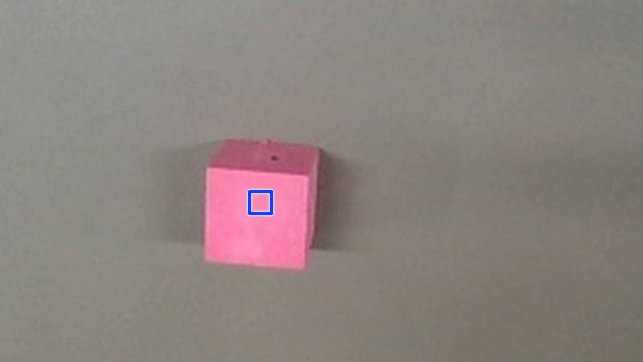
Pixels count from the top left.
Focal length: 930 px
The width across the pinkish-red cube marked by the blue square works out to 64 millimeters.
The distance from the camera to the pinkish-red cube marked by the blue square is 540 millimeters.
